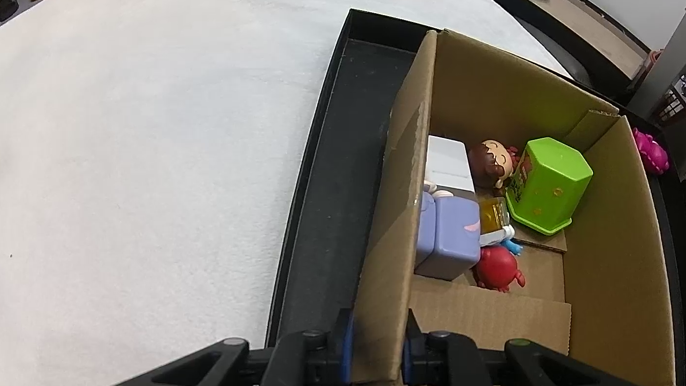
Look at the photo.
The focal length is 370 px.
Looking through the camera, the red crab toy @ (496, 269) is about 0.214 m away.
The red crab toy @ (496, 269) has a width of 0.028 m.
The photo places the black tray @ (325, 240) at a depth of 0.222 m.
